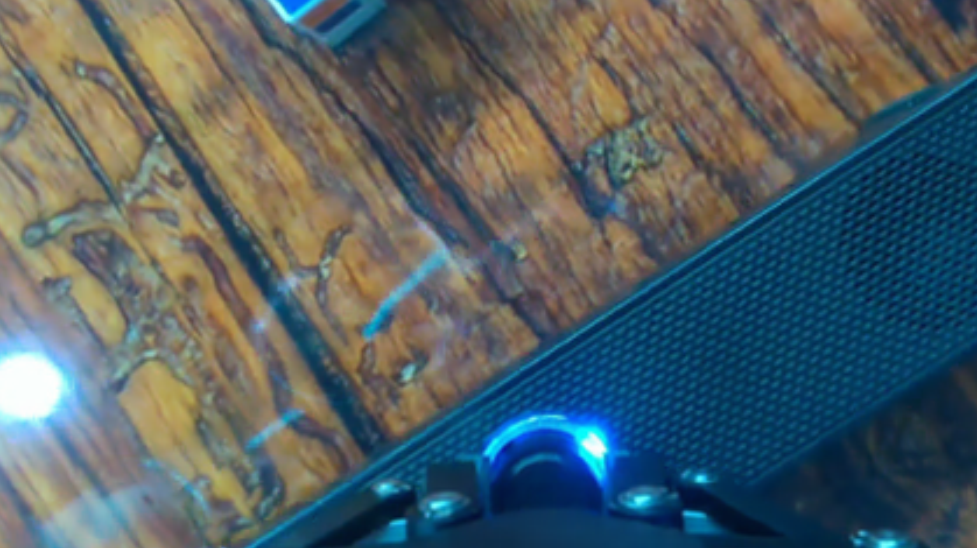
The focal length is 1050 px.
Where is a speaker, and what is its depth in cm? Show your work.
Pixel: (947, 225)
Edge pixels: (668, 273), (791, 462)
Size in pixels = √((791 - 668)² + (462 - 273)²) = 225 px
Actual size ≈ 5.8 cm
Depth = focal length · actual size / size in pixels = 1050 · 5.8 / 225 = 27.1 cm
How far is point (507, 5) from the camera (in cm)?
32.3
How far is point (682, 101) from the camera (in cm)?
32.4
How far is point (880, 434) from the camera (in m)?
0.33
